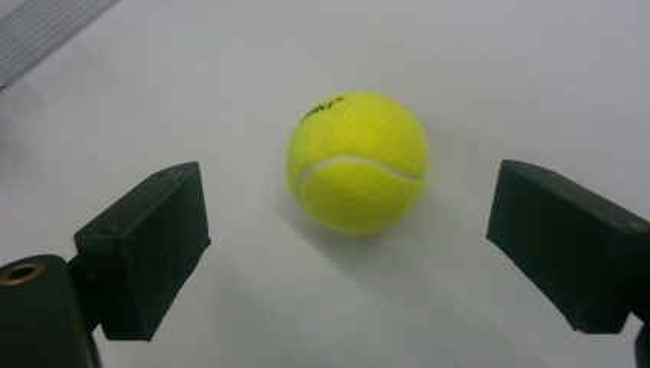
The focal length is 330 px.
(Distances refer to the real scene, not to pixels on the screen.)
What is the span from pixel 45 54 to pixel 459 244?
1.212 ft

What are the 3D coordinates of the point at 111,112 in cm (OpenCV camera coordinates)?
(-16.2, -5.4, 25.2)

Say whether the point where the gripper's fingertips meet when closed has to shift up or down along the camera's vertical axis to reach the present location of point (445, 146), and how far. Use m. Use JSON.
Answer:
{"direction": "up", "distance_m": 0.028}

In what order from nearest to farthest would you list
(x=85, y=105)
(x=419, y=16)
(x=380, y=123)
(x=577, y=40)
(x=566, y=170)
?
1. (x=380, y=123)
2. (x=566, y=170)
3. (x=577, y=40)
4. (x=419, y=16)
5. (x=85, y=105)

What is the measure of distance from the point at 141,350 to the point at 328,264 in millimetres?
108

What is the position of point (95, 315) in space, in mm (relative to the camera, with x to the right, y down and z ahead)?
(-45, 26, 65)

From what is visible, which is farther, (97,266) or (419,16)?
(419,16)

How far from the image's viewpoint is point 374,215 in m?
0.138

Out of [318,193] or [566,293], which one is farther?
[318,193]

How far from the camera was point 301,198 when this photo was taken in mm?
147

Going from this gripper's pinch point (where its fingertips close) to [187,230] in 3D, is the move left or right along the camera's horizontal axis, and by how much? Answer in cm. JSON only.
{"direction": "left", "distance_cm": 4.4}

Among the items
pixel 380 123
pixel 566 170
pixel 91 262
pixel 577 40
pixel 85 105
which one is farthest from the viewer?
pixel 85 105

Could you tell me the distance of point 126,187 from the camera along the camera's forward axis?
0.219 m

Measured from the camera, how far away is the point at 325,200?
137 millimetres

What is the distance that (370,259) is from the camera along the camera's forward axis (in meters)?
0.172

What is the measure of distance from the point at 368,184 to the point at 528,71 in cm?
14.4

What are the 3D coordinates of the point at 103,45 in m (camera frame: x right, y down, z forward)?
(-0.192, -0.121, 0.288)

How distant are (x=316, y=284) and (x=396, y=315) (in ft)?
0.137

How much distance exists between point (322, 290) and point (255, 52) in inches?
7.10

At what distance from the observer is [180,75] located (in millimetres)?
255

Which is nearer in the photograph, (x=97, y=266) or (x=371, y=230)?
(x=97, y=266)

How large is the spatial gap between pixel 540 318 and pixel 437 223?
0.197ft

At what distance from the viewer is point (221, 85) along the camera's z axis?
24.3 centimetres

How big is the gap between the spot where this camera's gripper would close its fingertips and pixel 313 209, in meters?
0.035

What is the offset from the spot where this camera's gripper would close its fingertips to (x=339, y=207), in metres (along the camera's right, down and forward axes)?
(-0.003, 0.003, 0.025)

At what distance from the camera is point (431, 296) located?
0.522 ft

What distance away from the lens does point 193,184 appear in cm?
8.8
